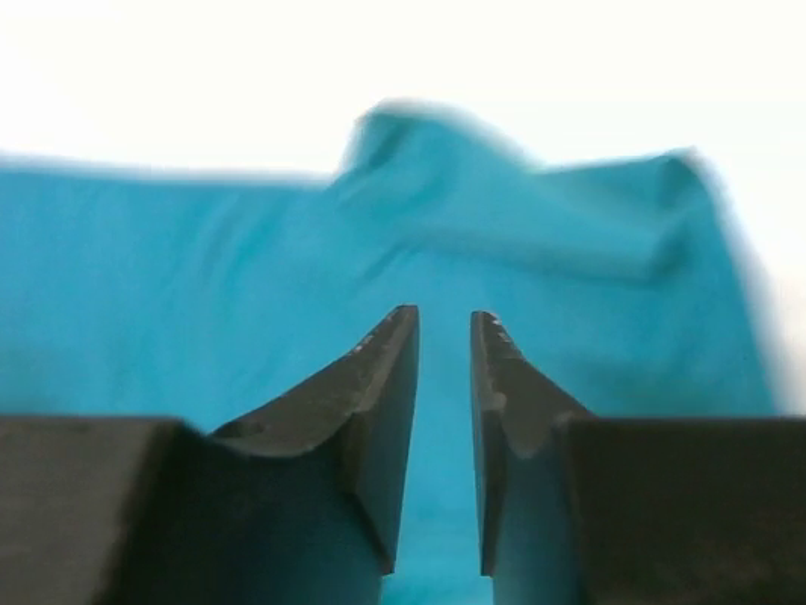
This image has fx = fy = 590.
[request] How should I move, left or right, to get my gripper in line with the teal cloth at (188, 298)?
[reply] left
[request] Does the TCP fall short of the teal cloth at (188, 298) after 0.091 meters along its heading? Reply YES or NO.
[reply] YES
